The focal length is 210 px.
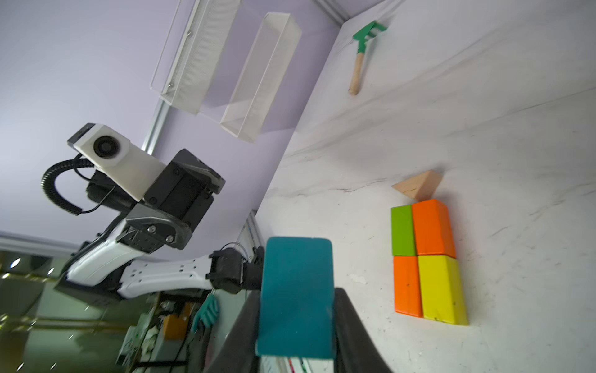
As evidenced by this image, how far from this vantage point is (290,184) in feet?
2.091

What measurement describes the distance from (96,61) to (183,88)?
0.256m

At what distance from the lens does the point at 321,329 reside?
0.079m

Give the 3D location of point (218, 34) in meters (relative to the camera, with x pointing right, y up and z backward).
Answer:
(-0.190, 0.345, -0.525)

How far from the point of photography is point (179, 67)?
0.596 m

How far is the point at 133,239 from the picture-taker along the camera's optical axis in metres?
0.352

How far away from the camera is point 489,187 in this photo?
235 mm

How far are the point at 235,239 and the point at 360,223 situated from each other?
2.090 feet

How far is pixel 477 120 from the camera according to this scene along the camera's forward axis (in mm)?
265

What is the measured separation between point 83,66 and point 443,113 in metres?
0.820

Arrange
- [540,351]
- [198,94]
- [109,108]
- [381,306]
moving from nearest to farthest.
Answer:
[540,351] < [381,306] < [198,94] < [109,108]

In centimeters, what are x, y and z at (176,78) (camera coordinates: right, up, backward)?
(-34.0, 27.8, -60.1)

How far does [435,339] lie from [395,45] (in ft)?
1.584

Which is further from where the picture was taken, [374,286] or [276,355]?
[374,286]

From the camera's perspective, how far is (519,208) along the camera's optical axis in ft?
0.687

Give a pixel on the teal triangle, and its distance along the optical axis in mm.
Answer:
(297, 290), 85 mm

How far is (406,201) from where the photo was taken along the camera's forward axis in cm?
31.0

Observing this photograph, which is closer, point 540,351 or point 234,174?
point 540,351
